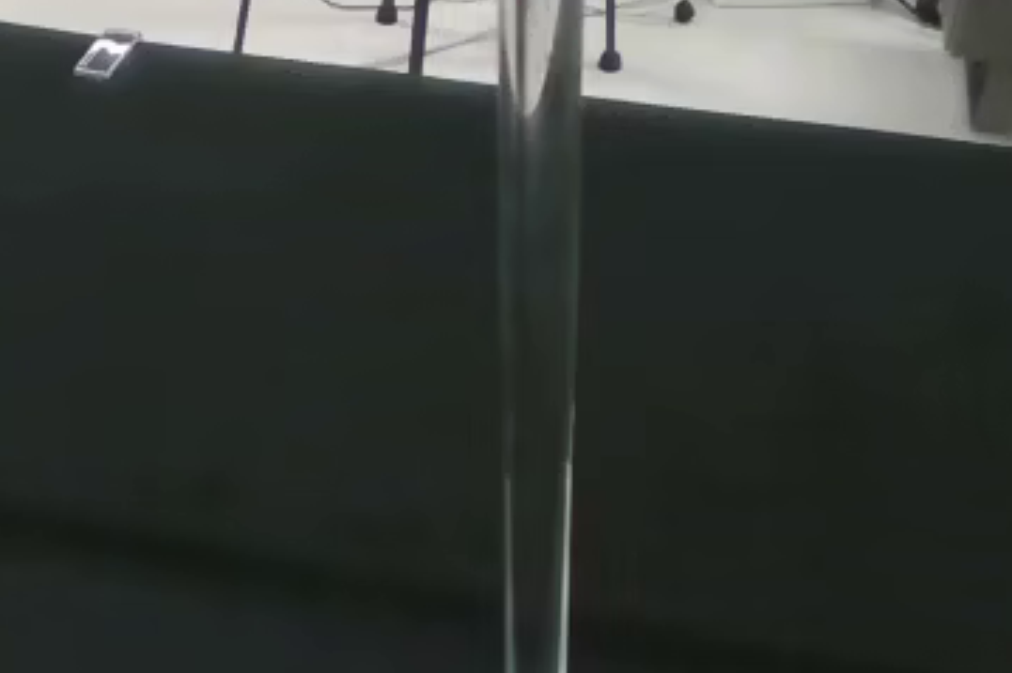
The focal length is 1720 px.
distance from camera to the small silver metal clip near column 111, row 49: 84.3 cm
